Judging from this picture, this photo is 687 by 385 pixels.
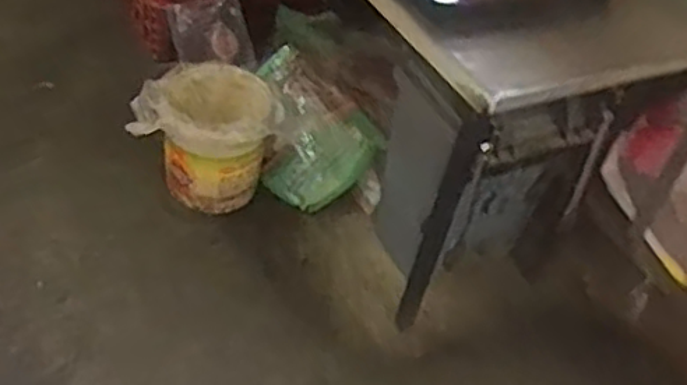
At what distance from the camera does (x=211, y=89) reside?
1889 millimetres

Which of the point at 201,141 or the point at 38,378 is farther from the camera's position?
the point at 201,141

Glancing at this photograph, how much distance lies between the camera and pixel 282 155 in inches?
77.56

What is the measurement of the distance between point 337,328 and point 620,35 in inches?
31.71

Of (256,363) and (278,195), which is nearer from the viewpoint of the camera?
(256,363)

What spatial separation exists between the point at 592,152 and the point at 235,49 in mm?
1011

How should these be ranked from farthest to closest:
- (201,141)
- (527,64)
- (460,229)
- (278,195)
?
(278,195) → (201,141) → (460,229) → (527,64)

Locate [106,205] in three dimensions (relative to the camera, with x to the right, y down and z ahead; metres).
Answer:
(-0.563, 0.033, 1.876)

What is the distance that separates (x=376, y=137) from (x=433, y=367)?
57.9 centimetres

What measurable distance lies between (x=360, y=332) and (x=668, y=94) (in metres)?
0.881

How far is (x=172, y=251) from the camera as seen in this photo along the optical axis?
1.868 m

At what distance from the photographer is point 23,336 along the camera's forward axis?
164.1cm

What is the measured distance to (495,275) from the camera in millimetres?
1973

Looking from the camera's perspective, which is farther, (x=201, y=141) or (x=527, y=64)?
(x=201, y=141)

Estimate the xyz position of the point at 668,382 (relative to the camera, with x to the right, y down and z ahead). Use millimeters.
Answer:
(666, 392, 1798)

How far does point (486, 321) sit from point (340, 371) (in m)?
0.415

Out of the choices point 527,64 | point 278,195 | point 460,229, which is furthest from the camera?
point 278,195

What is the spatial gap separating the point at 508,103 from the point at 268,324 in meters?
0.729

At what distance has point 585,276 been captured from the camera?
6.366ft

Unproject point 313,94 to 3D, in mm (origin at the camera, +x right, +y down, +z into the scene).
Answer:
(-79, -254, 2074)

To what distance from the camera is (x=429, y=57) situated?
4.509ft

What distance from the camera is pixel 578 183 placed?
5.792 ft

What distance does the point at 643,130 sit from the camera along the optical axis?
1.923 metres
